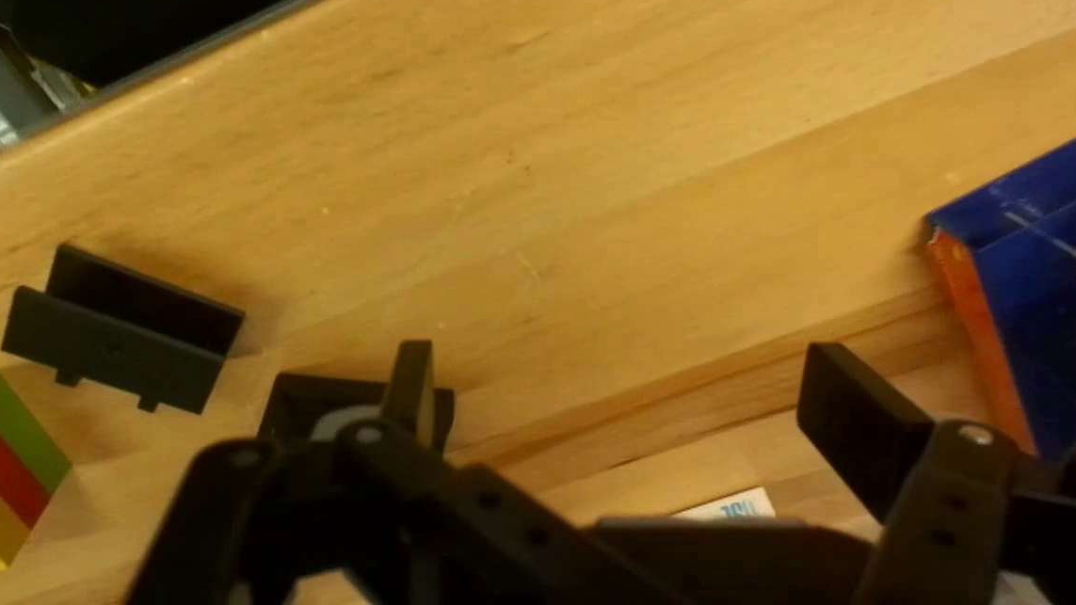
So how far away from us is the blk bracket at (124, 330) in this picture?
approx. 26.1 cm
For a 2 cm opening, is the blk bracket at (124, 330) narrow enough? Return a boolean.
false
